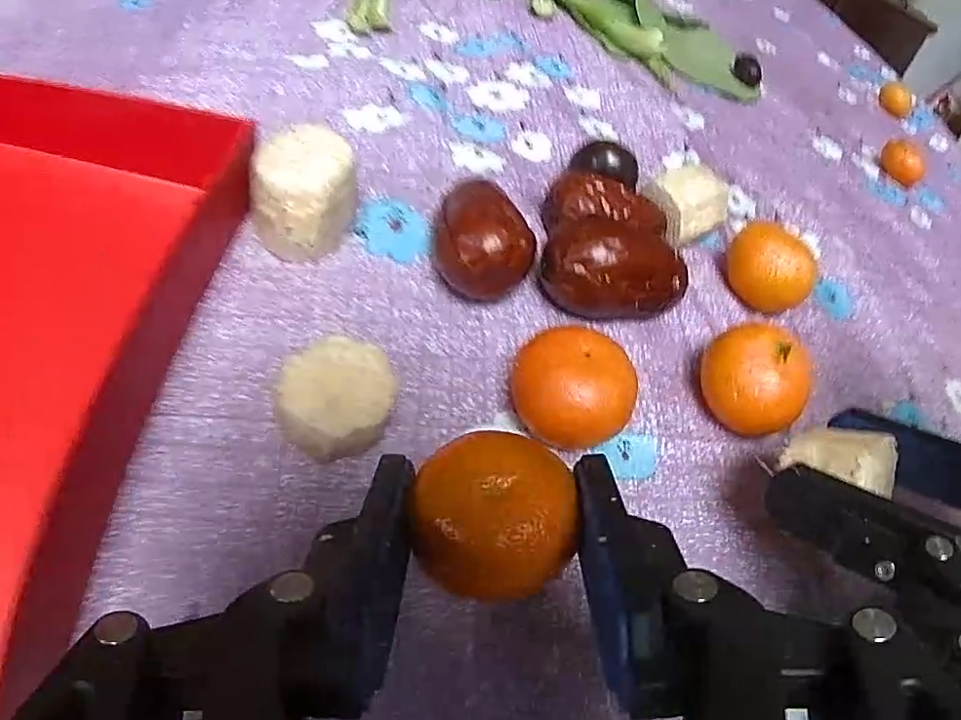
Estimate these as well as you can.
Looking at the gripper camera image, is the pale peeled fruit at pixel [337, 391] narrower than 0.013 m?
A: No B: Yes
A
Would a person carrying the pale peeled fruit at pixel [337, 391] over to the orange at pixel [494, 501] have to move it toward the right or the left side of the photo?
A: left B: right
B
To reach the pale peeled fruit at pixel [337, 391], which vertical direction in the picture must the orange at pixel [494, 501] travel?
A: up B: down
A
